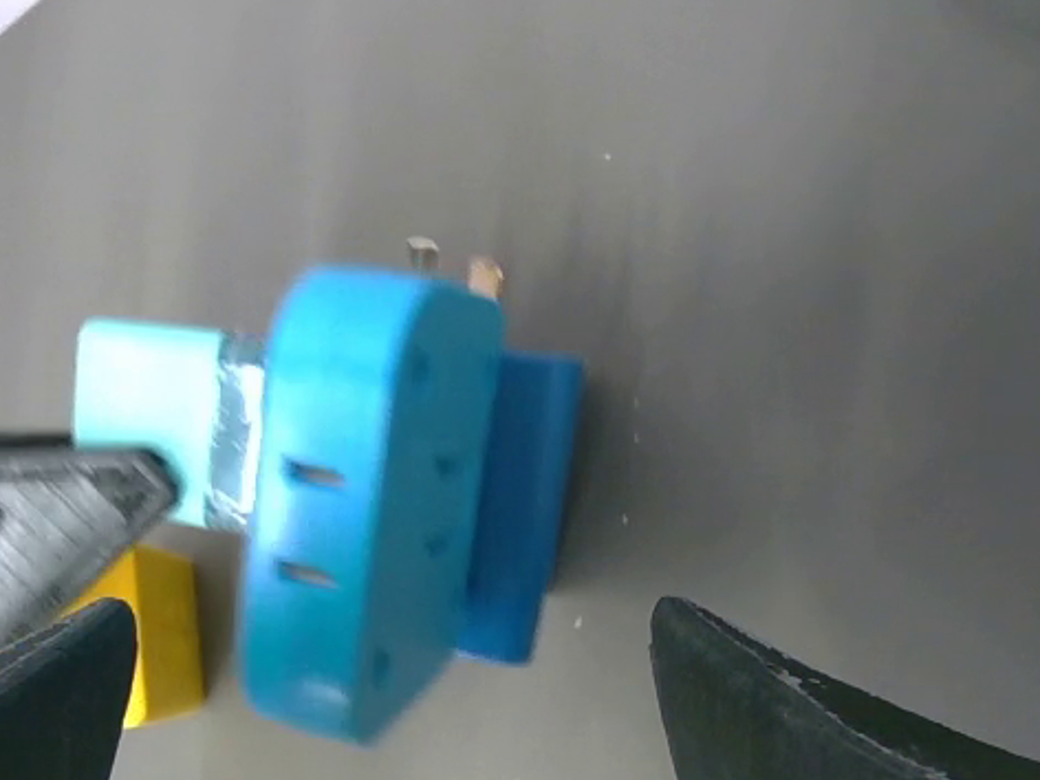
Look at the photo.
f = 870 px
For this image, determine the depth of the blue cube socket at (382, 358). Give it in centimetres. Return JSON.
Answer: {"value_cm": 12.4}
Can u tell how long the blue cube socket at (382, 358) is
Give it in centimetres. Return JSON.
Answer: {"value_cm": 7.3}
